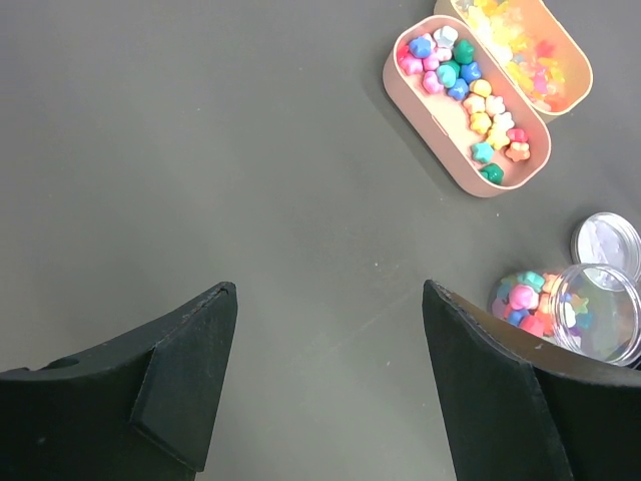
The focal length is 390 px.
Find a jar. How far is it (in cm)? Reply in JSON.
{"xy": [584, 306], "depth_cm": 34.1}
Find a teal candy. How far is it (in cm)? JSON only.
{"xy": [528, 278], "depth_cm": 37.9}
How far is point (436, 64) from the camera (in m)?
0.407
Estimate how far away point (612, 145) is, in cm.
46.4
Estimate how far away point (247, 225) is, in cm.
36.0
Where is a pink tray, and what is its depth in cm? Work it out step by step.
Position in the image: (437, 129)
Edge pixels: (424, 139), (506, 75)
Size in pixels = √((506 - 424)² + (139 - 75)²) = 104 px
Actual size ≈ 10.7 cm
Distance from the camera = focal length × actual size / size in pixels = 390 × 10.7 / 104 = 40.1 cm
